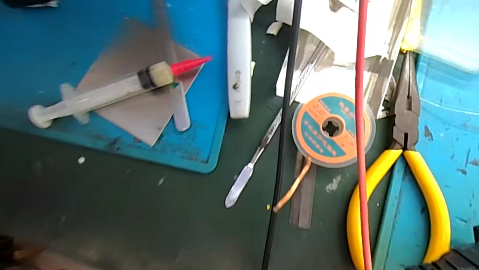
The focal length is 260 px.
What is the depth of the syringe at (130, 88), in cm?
16.2
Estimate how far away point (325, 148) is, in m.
0.139
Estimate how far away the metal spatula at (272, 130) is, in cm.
16.2
